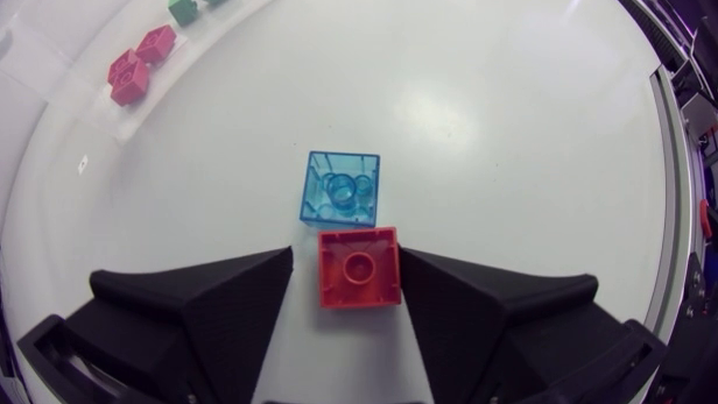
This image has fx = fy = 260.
Is pixel (441, 383) nearer the camera than pixel (502, 259), or is it the reverse? Reply in plain English.
Between pixel (441, 383) and pixel (502, 259), the lens is nearest to pixel (441, 383).
is pixel (245, 86) nearer to camera compared to the red duplo brick at (359, 268)
Reply YES or NO.
NO
What is the depth value of pixel (415, 112)? Reply in plain English.
The camera sees pixel (415, 112) at a depth of 14.5 cm.
the depth at the translucent blue brick at (344, 189)? Reply in plain English.
The depth of the translucent blue brick at (344, 189) is 11.5 cm.
Which of pixel (535, 233) and pixel (541, 77) is at the greater distance from the camera? Reply in plain English.
Comparing how far pixel (535, 233) and pixel (541, 77) are from the camera, the farther is pixel (541, 77).
I want to know how far pixel (441, 383) is from pixel (535, 233). Reply in plain English.
Pixel (441, 383) and pixel (535, 233) sit about 10.0 cm from each other.
